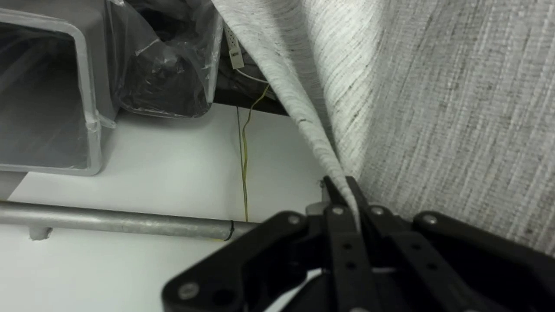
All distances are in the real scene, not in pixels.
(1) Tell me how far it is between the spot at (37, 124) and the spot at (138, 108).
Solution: 277 mm
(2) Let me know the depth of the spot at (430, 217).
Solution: 120 mm
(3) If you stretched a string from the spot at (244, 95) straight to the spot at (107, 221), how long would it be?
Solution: 908 mm
